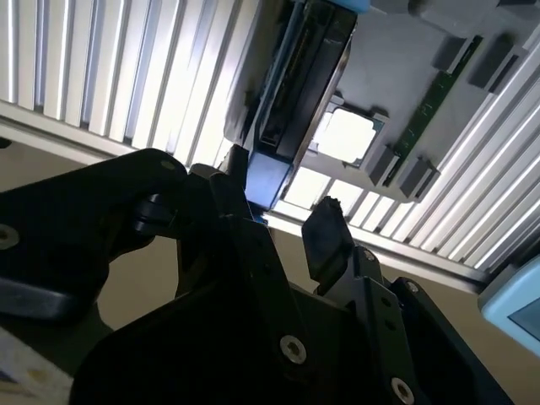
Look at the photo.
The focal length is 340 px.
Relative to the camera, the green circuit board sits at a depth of 265 mm.
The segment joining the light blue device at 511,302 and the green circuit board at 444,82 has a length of 272 mm.
